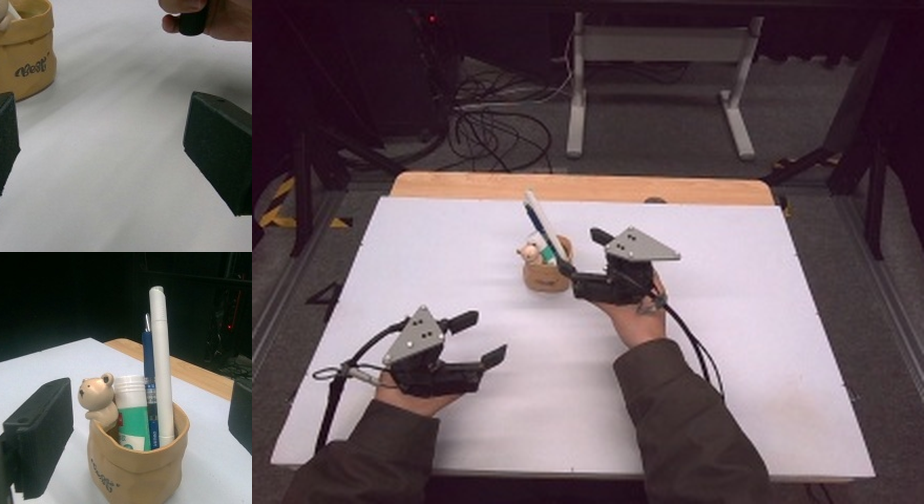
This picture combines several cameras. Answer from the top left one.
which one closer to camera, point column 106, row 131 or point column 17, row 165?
point column 17, row 165
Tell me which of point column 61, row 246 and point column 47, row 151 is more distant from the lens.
point column 47, row 151
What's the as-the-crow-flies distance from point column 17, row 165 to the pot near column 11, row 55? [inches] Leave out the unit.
3.6
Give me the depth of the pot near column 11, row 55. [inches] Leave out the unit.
8.0
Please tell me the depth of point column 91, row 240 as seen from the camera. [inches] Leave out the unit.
6.1
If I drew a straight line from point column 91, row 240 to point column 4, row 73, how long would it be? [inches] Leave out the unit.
6.0
